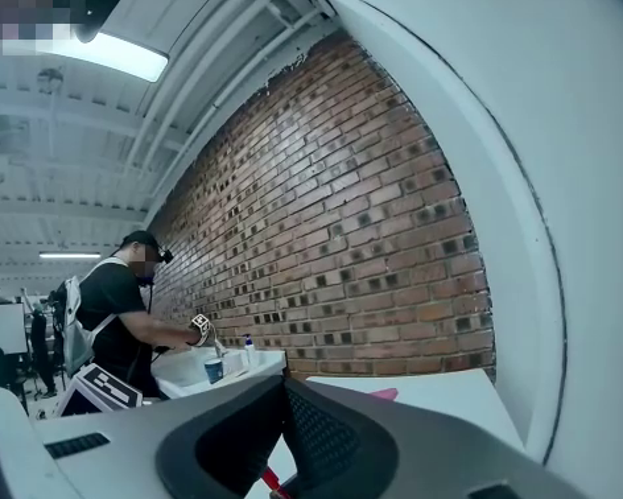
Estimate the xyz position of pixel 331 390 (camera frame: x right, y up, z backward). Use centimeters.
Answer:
(1.1, -6.7, -8.2)

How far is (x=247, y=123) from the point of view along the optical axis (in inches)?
46.80

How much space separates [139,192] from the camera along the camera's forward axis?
2.104 metres

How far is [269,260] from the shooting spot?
0.964 meters

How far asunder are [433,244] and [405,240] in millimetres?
91

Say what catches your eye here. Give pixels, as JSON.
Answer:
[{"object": "red pen", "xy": [275, 485]}]

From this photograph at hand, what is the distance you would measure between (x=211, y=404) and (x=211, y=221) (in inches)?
56.01

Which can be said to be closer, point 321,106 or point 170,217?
point 321,106

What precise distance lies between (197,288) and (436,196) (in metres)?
1.549

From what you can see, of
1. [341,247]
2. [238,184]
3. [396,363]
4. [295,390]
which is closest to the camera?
[295,390]

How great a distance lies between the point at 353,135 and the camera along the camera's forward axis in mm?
795

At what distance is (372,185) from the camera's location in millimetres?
734

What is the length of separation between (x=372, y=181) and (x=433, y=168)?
0.217 meters

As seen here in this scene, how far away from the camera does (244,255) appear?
3.519 feet

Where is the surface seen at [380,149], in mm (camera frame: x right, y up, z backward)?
(264, 382, -729)

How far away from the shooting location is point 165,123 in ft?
4.145

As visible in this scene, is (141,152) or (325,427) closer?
(325,427)

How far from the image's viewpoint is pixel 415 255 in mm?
632
